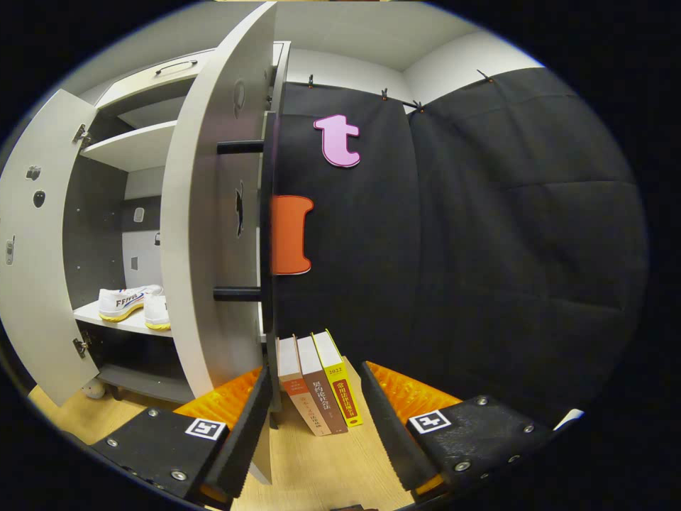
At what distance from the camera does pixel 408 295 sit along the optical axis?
0.903 metres

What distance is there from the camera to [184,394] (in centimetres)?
32.4

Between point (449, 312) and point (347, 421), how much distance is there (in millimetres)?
587

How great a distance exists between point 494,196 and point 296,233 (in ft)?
2.551

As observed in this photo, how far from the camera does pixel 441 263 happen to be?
0.841 metres

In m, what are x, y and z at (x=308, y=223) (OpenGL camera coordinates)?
(-0.115, 0.136, -0.819)

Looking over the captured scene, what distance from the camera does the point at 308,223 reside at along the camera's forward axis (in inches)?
32.25

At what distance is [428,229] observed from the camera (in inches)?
35.35

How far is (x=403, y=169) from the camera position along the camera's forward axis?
0.917 metres

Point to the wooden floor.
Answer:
[315,468]

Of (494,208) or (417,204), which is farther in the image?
(417,204)

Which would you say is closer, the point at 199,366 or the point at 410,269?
the point at 199,366

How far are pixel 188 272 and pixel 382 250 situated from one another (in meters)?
0.835

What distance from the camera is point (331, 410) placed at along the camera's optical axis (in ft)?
1.325

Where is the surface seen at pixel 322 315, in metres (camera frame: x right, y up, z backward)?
(-0.065, -0.260, -0.834)

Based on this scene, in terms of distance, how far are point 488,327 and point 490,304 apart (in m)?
0.096

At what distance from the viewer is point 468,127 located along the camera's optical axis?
716mm

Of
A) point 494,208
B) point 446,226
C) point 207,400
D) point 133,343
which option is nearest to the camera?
point 207,400
